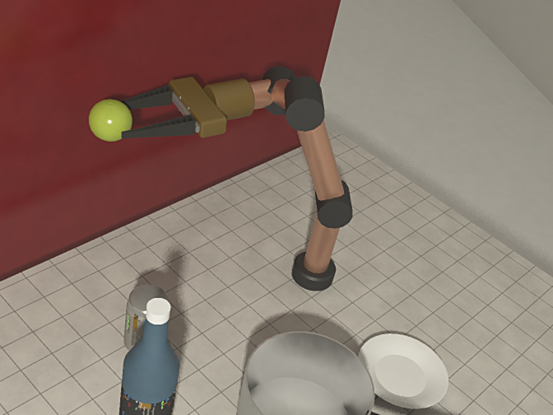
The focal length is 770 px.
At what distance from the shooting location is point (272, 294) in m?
1.446

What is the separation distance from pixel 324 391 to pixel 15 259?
0.652 m

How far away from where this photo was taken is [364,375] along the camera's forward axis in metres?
1.199

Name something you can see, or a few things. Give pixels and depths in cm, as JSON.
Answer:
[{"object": "plate", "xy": [405, 370], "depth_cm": 135.5}, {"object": "bottle", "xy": [151, 367], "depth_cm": 100.5}]

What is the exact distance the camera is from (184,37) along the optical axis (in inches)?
58.14

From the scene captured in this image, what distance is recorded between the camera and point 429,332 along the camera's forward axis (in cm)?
144.4

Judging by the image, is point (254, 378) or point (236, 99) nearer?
point (254, 378)

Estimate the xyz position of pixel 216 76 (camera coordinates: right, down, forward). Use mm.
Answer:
(-126, -274, 1615)

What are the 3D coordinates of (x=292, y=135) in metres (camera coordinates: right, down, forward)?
(0.041, -0.185, 1.969)

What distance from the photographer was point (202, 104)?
4.277 ft

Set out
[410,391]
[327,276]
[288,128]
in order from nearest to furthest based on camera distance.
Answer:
[410,391], [327,276], [288,128]

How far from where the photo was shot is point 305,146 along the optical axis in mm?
1280

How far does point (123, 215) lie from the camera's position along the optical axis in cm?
165.0

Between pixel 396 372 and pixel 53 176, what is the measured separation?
0.722 meters

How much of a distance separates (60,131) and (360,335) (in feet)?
2.157

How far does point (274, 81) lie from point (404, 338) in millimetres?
520

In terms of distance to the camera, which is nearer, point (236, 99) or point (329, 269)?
point (236, 99)

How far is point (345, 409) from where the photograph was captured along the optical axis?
1.267 m
